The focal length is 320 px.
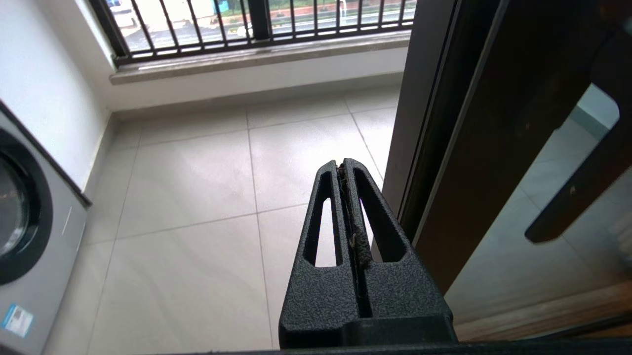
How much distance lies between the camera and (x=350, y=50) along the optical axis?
1782mm

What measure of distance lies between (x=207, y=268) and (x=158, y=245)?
246mm

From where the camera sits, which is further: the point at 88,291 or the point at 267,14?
the point at 267,14

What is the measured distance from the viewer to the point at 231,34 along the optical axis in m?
1.73

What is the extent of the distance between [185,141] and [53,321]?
950mm

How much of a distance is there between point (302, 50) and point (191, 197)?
98.9 cm

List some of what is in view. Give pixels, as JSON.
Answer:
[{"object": "short black bar handle", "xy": [572, 197]}]

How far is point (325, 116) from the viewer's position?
1.80m

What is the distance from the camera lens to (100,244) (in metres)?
1.29

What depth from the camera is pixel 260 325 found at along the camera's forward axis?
1088mm

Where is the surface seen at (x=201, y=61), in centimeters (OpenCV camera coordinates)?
(-62.2, -64.0, 170.1)

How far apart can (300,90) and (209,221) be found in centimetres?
97.8

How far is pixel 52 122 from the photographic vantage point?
1267 mm

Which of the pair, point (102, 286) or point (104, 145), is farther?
point (104, 145)

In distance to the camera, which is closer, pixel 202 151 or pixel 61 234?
pixel 61 234

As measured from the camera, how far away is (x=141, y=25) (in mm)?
1590

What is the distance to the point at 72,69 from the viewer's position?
1.49 metres

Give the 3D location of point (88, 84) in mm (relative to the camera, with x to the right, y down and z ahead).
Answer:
(-1173, -491, 1602)
